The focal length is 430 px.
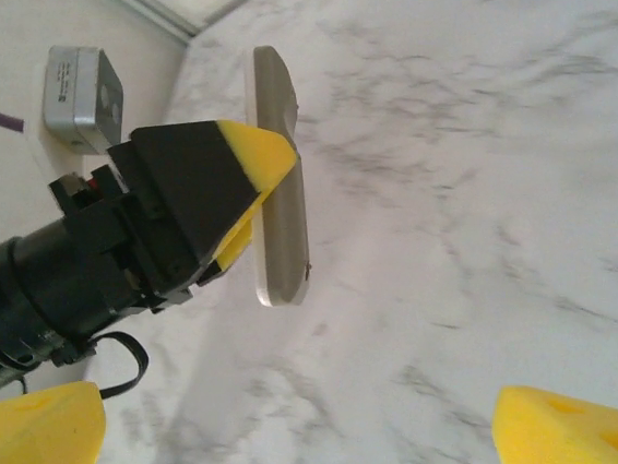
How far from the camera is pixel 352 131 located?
37.7 centimetres

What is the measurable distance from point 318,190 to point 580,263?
8.50 inches

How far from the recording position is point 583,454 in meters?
0.066

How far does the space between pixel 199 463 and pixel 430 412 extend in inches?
9.59

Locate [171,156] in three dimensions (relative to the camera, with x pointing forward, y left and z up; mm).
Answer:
(167, 54, 29)

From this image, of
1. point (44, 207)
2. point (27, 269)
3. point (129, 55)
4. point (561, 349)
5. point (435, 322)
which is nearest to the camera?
point (27, 269)

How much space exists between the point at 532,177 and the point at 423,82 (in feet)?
0.411

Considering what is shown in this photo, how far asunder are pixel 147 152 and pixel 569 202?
0.214 meters

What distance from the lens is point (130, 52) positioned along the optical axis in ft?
2.416

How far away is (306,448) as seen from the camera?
1.004 feet

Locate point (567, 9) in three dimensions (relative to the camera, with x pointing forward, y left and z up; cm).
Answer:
(27.0, -15.9, 13.7)

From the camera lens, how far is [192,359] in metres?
0.444

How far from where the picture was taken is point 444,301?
26.7 centimetres

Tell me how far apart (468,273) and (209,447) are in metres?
0.282

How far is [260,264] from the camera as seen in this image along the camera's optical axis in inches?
7.64

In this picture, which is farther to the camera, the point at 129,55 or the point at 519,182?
the point at 129,55

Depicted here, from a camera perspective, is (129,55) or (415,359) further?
(129,55)

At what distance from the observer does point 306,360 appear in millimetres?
332

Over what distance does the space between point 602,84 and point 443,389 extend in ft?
0.629

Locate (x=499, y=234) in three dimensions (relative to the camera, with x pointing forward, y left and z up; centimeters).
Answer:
(25.6, -11.2, -0.1)

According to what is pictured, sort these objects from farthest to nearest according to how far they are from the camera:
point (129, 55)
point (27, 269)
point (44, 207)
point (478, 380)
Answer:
point (129, 55)
point (44, 207)
point (478, 380)
point (27, 269)

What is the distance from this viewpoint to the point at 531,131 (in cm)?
26.2

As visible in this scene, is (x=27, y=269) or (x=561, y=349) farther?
(x=561, y=349)
